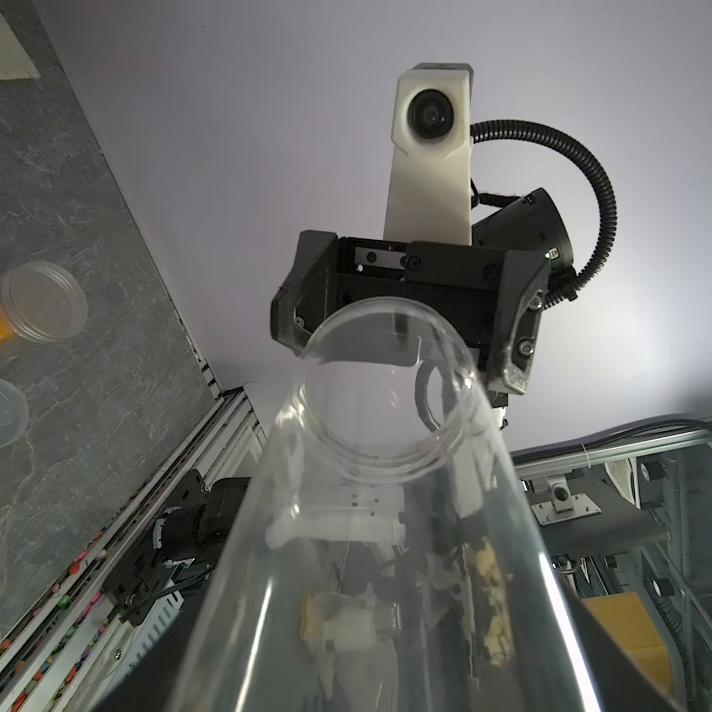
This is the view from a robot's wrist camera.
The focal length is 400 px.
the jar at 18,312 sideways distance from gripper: 0.277 meters to the left.
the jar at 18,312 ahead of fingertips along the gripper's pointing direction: 0.229 meters.
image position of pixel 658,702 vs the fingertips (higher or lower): Lower.
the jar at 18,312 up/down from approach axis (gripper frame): 0.028 meters down.
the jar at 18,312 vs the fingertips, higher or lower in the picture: Higher.
